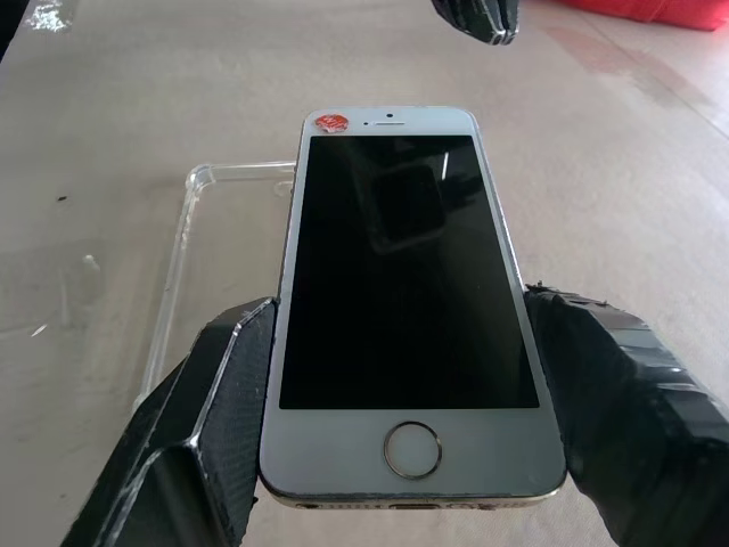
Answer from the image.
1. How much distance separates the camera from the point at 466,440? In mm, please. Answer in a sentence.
The point at 466,440 appears at a camera distance of 80 mm.
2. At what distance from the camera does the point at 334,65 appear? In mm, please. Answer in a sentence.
The camera sees the point at 334,65 at a depth of 277 mm.
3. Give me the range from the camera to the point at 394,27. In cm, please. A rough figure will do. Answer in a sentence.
The z-distance from the camera to the point at 394,27 is 31 cm.
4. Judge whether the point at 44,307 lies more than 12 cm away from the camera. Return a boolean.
true
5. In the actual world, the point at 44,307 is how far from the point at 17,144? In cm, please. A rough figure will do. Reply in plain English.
Straight-line distance, the point at 44,307 to the point at 17,144: 11 cm.
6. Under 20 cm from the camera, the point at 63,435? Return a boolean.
true
